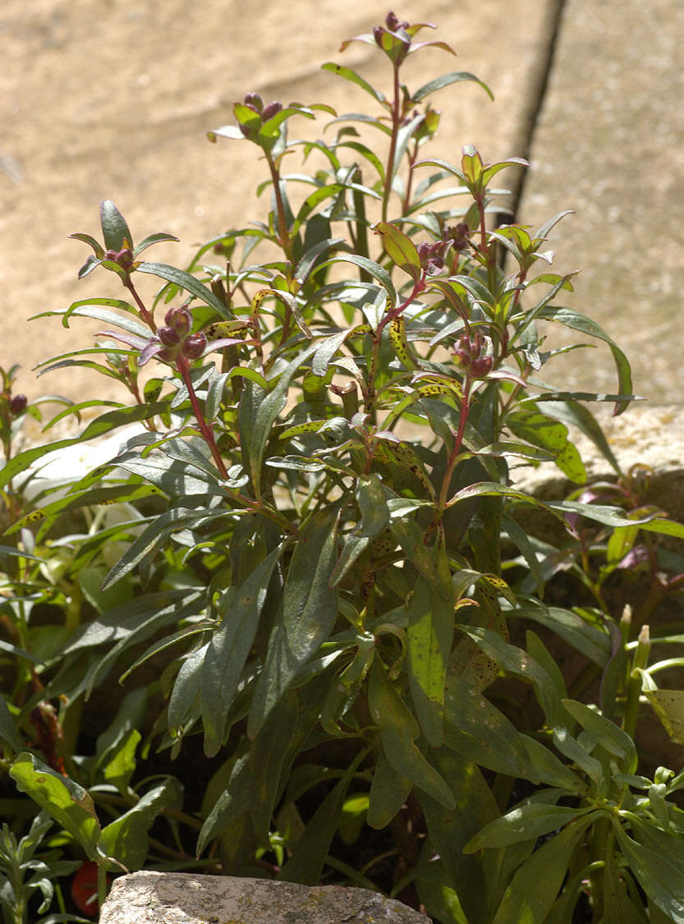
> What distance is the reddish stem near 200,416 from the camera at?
around 0.581 m
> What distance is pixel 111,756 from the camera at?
around 0.712 m
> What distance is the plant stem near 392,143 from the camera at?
around 0.722 m
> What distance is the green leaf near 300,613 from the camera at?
around 0.591 m
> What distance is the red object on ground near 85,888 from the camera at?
around 0.707 m
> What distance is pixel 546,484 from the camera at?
around 0.782 m
